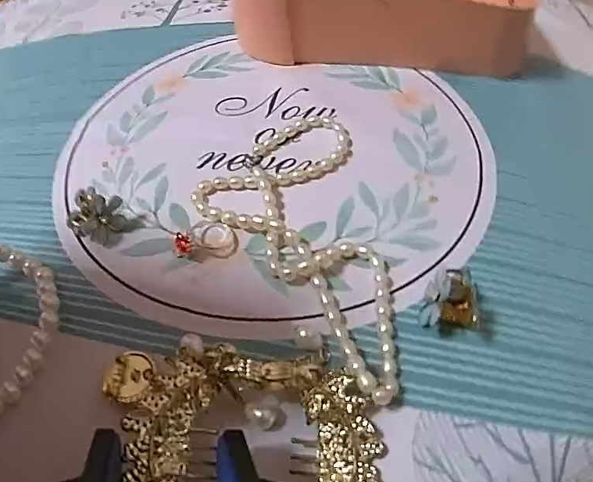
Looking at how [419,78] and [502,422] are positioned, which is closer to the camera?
[502,422]

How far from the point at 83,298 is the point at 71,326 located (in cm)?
1.2

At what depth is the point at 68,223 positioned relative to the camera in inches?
6.91

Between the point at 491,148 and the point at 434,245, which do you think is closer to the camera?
the point at 434,245

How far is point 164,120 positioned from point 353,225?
0.361ft

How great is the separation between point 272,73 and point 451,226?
0.127 meters

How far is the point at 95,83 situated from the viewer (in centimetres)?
25.7

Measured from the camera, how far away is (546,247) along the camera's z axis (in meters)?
0.173

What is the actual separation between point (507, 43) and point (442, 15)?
0.133ft

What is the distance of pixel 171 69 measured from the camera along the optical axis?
258 mm

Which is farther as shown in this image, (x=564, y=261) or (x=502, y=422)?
(x=564, y=261)

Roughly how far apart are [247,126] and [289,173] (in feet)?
0.134

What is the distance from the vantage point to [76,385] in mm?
141

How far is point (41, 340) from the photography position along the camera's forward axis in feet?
0.496

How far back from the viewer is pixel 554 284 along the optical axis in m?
0.163

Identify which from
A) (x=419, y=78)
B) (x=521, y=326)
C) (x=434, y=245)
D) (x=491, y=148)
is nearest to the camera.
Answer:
(x=521, y=326)

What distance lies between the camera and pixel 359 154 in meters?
0.204

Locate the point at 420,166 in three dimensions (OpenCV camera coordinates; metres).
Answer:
(0.054, -0.033, 0.199)

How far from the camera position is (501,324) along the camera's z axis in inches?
6.04

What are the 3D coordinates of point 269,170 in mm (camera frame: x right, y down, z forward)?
(-11, -29, 199)

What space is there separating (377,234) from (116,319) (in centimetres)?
10.0

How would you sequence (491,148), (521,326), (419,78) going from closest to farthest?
(521,326), (491,148), (419,78)

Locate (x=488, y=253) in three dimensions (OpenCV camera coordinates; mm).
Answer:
(74, 2, 171)
